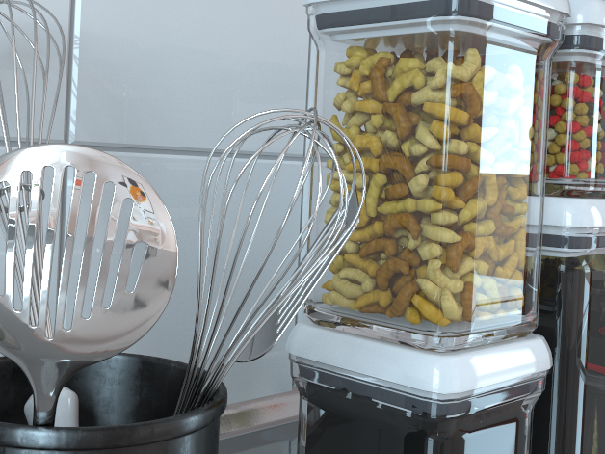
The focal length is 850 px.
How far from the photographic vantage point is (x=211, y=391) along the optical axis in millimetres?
266

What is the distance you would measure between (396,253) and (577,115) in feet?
0.42

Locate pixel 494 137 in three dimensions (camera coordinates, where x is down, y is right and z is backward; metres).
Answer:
(-0.04, 0.08, -0.37)

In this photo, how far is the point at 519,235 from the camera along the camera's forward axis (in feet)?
1.27

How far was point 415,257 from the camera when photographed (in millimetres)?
359

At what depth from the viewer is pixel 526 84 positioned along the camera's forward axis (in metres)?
0.38

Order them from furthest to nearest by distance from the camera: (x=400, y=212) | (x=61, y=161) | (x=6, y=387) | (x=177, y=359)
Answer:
(x=177, y=359) > (x=400, y=212) > (x=6, y=387) > (x=61, y=161)

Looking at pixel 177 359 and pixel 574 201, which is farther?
pixel 177 359

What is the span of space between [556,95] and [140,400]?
9.9 inches

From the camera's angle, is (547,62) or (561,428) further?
(561,428)

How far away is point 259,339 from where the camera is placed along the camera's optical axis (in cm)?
28

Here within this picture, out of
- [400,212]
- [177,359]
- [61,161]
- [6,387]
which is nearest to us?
[61,161]

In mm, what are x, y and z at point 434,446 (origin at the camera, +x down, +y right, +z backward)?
(89, 54, -357)

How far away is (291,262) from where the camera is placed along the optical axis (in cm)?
23

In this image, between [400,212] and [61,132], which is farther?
[61,132]

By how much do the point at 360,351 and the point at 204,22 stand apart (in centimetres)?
24

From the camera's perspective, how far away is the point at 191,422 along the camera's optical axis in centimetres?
25

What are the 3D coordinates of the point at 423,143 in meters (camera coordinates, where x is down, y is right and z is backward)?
(-0.03, 0.05, -0.35)

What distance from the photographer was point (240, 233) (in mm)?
549

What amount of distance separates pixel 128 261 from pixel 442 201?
0.17m

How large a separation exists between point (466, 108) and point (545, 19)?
0.07 metres

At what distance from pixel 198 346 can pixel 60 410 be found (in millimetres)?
68

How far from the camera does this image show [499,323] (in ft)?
1.25
